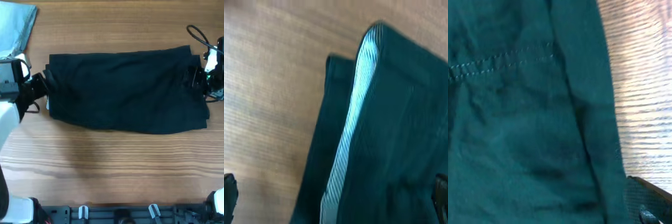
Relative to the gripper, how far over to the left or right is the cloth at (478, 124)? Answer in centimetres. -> left 4.3
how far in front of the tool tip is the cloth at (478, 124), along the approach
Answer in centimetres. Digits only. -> 6.9
